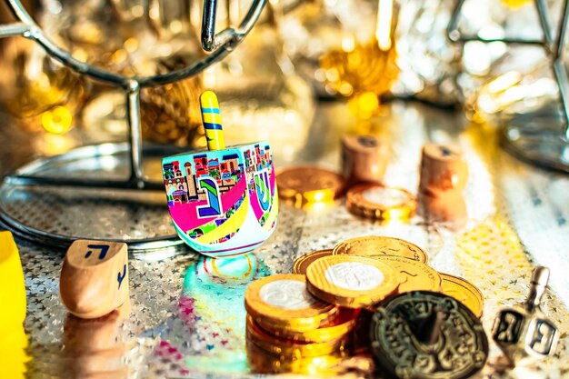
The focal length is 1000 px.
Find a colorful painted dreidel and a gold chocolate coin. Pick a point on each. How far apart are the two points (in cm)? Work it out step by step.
Colorful painted dreidel: pixel (222, 191), depth ≈ 35.4 cm
Gold chocolate coin: pixel (289, 344), depth ≈ 32.0 cm
Gap in the image plane ≈ 5.4 cm
Depth gap = 35.4 − 32.0 = 3.4 cm
Distance = √(gap in the image plane² + depth gap²) = √(5.4² + 3.4²) = 6.4 cm
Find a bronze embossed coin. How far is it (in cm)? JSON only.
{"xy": [380, 247], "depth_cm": 38.1}
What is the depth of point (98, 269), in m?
0.323
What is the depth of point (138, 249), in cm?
38.3
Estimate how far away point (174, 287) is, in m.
0.361
